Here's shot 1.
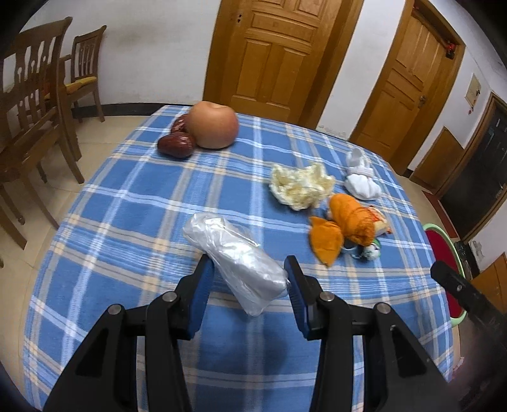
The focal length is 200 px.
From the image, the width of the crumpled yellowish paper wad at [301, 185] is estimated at 4.5 cm.
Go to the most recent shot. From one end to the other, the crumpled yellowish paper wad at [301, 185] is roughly 7.1 cm.
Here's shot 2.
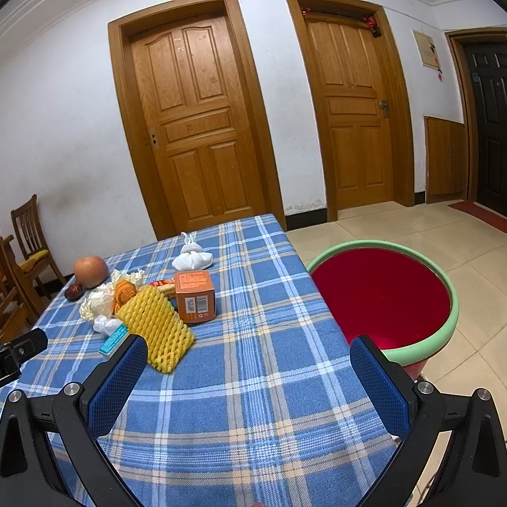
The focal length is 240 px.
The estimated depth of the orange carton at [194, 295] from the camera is 26.0 cm.
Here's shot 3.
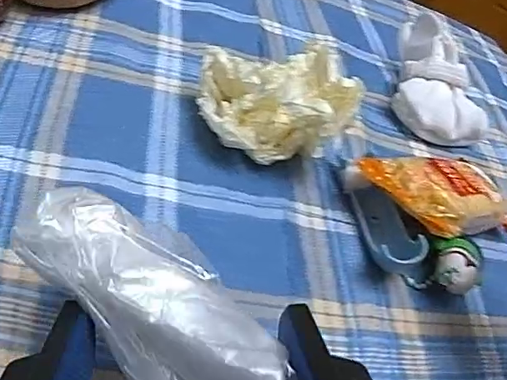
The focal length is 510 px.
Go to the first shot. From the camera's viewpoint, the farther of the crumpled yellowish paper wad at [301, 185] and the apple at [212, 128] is the apple.
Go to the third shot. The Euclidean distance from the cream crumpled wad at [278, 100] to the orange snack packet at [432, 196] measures 7.7 cm.
